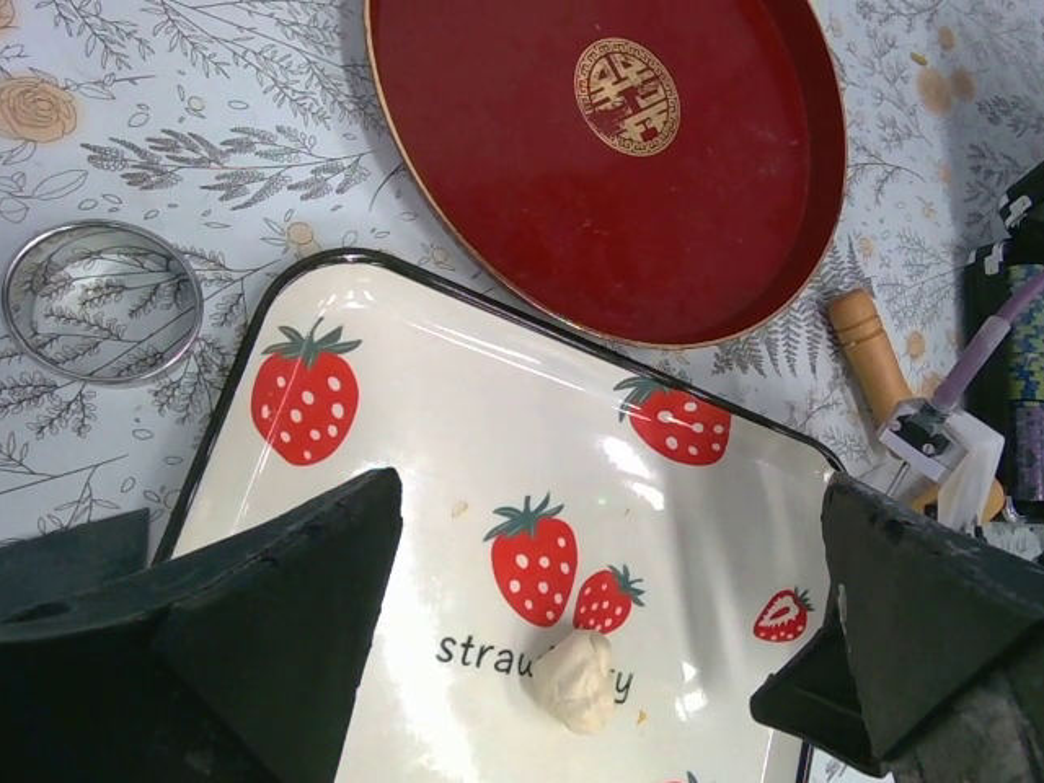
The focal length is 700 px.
| the dough width (metres) | 0.038 |
| more remote of the lacquered red plate and the dough | lacquered red plate |
